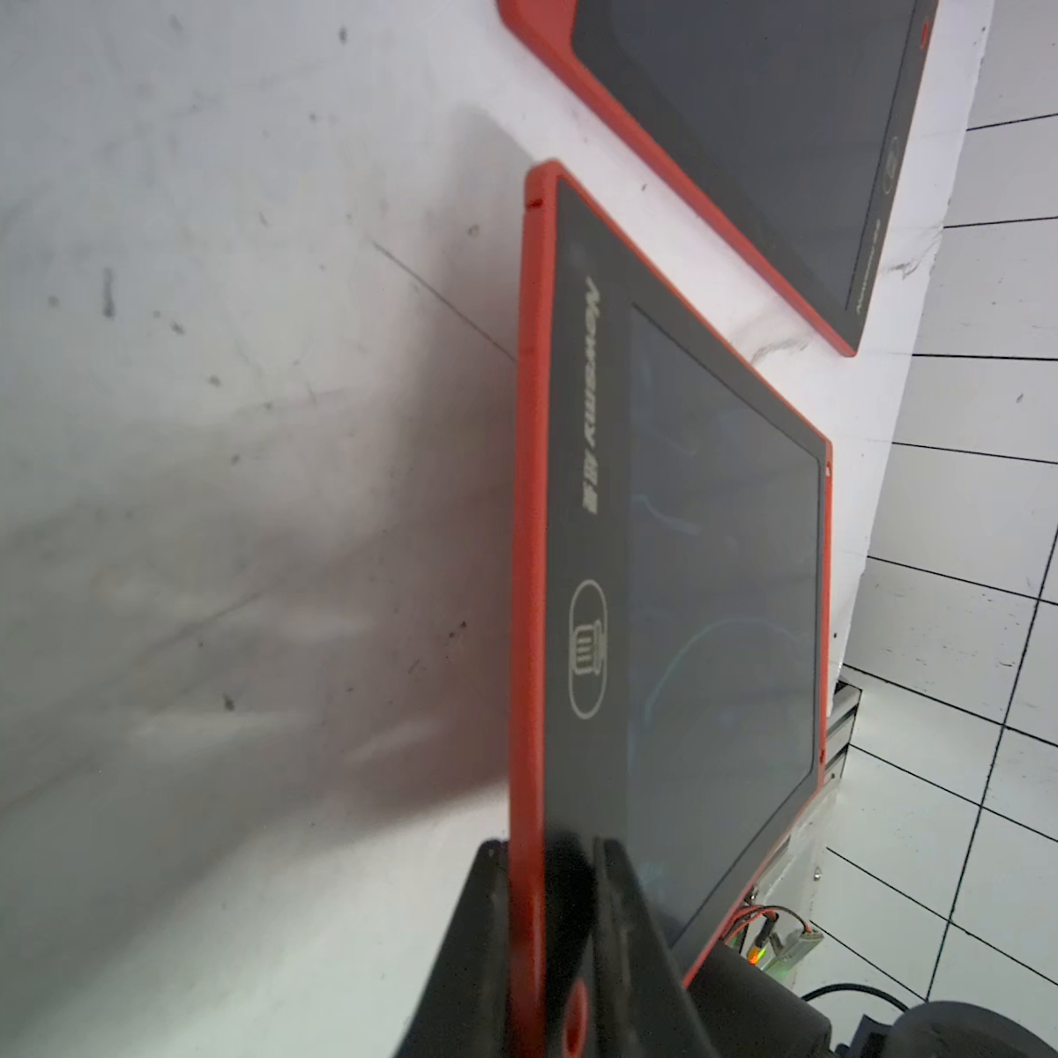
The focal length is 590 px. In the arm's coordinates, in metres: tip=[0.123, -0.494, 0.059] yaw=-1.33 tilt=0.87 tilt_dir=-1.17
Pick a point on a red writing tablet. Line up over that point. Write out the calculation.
Red writing tablet: at (722, 549)
Going straight down, the gripper lands at: (398, 758)
Error right in the picture: about 0.079 m
Error up in the picture: about 0.025 m
Picture right, in the arm's axes = (cos(yaw), sin(yaw)) = (cos(-1.33), sin(-1.33)) = (0.238, -0.971)
Picture up, in the arm's axes = (-sin(yaw), cos(yaw)) = (0.971, 0.238)
Move = error right * picture right + error up * picture up = 0.079 * (0.238, -0.971) + 0.025 * (0.971, 0.238) = (0.043, -0.071) m
Goal = tip + move = (0.123, -0.494) + (0.043, -0.071) = (0.166, -0.565) m
Length of the move = sqrt(0.043^2 + (-0.071)^2) = 0.083 m
Lined up before the move (within 0.02 m)? 0.083 >= 0.02, so no
